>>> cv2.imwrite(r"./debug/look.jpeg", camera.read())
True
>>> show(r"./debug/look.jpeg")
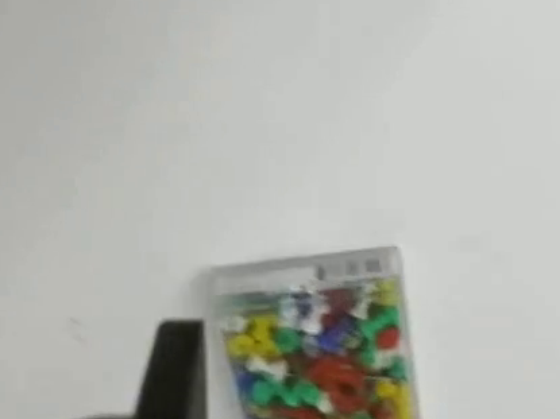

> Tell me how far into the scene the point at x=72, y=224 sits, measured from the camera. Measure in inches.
13.7 inches
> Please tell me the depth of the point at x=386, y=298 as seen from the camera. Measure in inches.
13.8 inches
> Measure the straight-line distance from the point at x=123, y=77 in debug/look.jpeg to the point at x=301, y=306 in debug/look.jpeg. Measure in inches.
4.0 inches
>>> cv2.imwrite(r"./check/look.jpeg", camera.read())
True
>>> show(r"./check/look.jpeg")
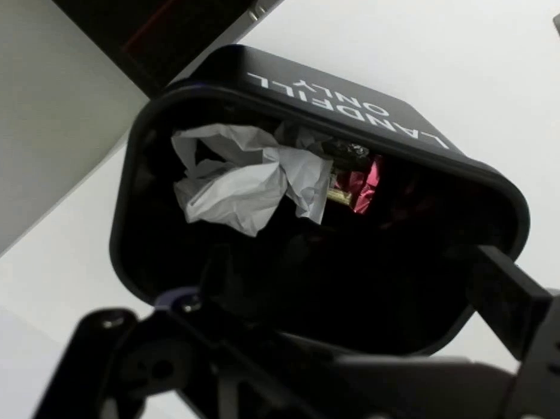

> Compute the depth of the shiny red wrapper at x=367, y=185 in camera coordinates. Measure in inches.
14.7 inches
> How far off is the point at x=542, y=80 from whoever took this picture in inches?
13.5 inches
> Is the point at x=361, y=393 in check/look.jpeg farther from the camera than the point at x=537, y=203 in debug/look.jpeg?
no
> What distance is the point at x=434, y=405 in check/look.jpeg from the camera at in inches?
3.3 inches
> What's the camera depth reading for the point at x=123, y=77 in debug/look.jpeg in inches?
12.5 inches
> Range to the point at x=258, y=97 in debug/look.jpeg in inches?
12.6 inches
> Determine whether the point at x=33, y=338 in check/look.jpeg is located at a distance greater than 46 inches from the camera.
no
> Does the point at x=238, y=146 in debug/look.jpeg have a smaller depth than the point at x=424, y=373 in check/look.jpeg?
no
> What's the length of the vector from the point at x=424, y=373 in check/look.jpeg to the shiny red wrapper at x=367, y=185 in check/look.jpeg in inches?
11.4 inches
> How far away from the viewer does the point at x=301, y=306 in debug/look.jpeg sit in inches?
13.9 inches
